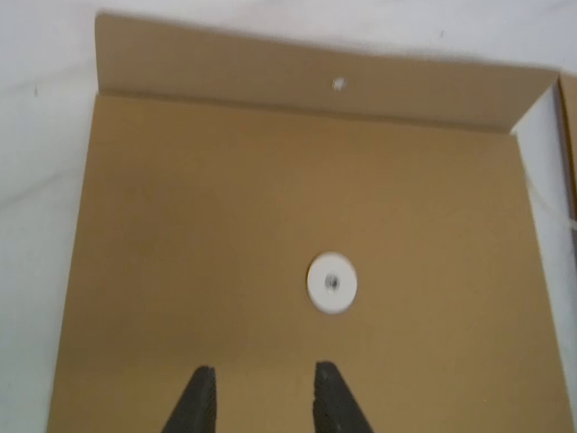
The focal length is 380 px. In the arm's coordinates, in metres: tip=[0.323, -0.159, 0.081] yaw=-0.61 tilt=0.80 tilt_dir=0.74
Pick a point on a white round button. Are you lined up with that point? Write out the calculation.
White round button: at (330, 281)
Where the gripper would land, going straight down: (213, 344)
Gap right in the picture ~ 0.055 m
Gap up in the picture ~ 0.024 m
Picture right, in the arm's axes = (cos(yaw), sin(yaw)) = (cos(-0.61), sin(-0.61)) = (0.820, -0.573)
Picture up, in the arm's axes = (-sin(yaw), cos(yaw)) = (0.573, 0.820)
Move = gap right * picture right + gap up * picture up = 0.055 * (0.820, -0.573) + 0.024 * (0.573, 0.820) = (0.059, -0.012) m
New position = tip + move = (0.323, -0.159) + (0.059, -0.012) = (0.382, -0.171) m
Distance to move = sqrt(0.059**2 + (-0.012)**2) = 0.060 m
Lined up (within 0.02 m)? 0.060 >= 0.02, so no
